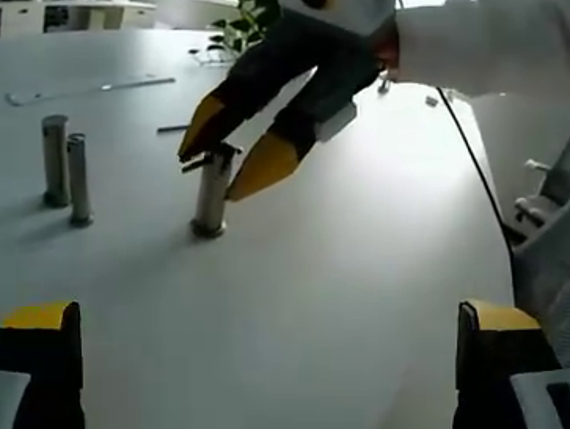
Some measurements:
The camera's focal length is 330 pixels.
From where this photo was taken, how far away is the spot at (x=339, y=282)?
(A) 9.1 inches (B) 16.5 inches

A

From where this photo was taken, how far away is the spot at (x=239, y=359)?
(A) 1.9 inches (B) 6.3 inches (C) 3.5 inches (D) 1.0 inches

B

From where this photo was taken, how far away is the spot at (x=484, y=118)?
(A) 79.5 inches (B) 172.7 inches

A

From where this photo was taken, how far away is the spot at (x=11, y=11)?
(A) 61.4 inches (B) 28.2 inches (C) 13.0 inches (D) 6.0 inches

A

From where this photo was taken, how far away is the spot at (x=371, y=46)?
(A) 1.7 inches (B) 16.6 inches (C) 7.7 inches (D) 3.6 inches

C

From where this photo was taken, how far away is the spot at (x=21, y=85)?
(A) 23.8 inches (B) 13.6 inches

B

